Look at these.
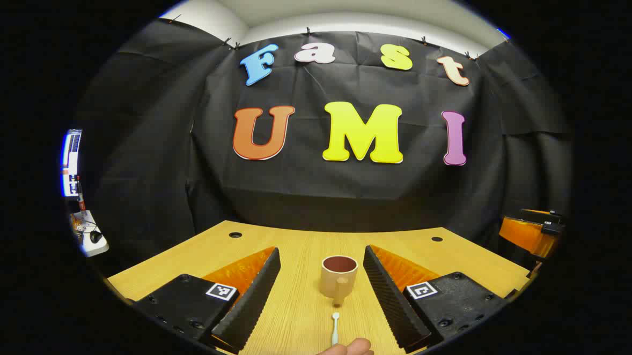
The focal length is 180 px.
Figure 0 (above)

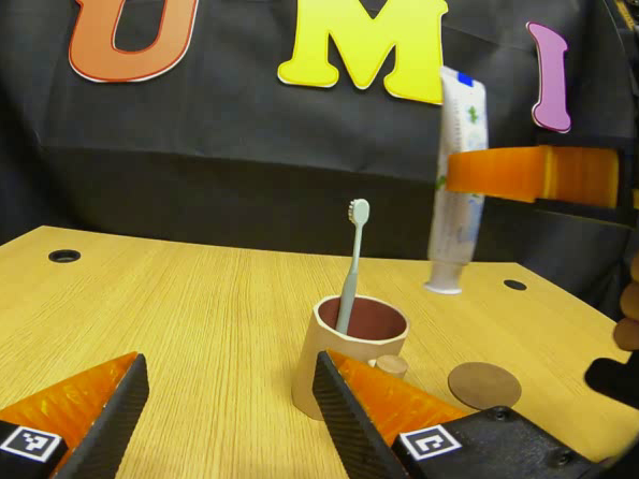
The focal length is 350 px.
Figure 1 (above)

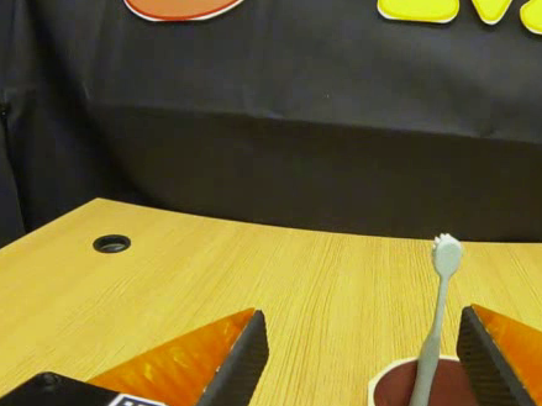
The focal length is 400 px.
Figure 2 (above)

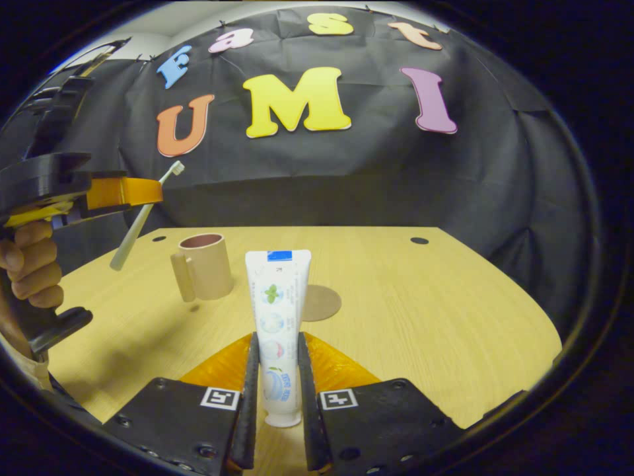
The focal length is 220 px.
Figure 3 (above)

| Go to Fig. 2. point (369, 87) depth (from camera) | 48.1 centimetres. |
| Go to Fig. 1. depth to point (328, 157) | 59.7 centimetres. |
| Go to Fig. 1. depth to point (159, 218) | 57.0 centimetres. |
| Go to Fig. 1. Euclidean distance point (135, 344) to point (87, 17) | 70.1 centimetres. |
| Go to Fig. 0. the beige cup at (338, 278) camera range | 25.9 centimetres. |
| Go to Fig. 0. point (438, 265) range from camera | 34.6 centimetres. |
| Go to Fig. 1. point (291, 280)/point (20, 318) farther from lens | Point (291, 280). |
